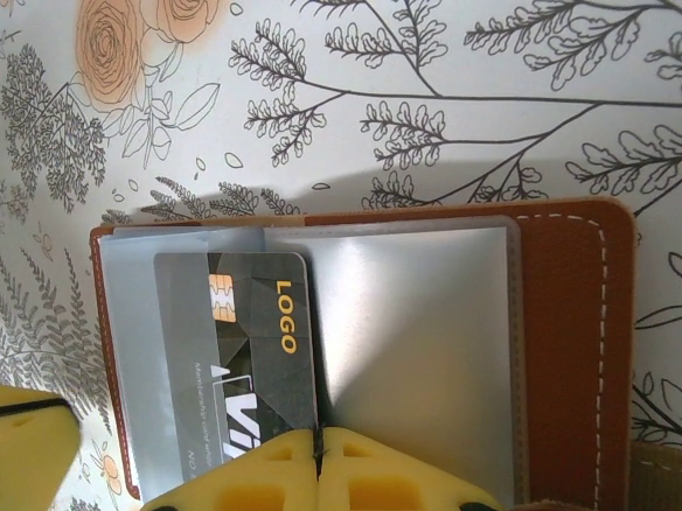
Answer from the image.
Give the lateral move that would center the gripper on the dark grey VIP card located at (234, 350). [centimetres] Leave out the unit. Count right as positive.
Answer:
-1.9
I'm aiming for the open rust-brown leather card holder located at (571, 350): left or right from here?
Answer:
right
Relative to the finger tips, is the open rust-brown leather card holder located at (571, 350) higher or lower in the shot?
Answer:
higher
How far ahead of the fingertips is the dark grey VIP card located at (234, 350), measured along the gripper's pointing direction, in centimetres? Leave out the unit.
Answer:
2.1
